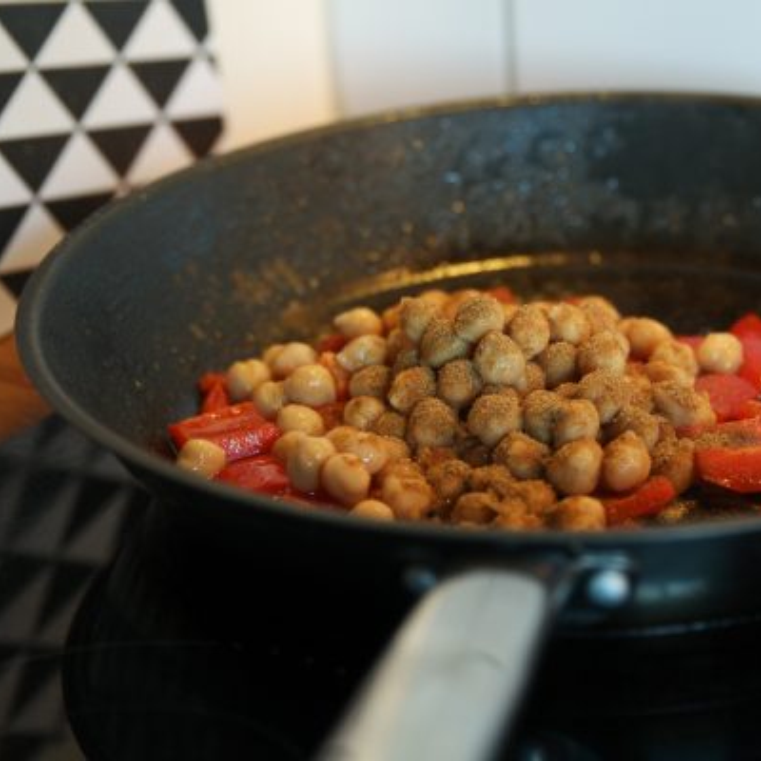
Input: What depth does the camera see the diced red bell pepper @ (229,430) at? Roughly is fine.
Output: around 0.49 metres
